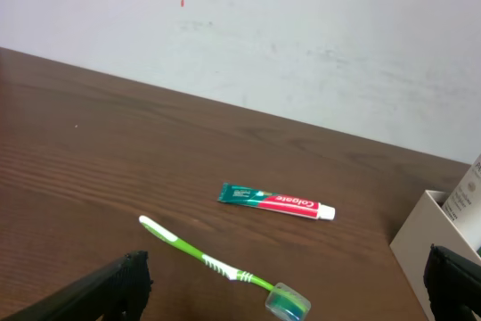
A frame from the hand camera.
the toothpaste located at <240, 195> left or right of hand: left
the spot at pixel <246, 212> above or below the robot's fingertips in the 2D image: above
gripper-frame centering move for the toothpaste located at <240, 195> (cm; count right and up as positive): -5.1, -12.6
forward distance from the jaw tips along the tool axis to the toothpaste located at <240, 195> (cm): 23.5
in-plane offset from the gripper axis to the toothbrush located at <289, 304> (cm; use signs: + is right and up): 0.7, -15.1
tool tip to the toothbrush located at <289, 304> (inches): 7.2
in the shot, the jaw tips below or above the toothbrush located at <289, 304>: above
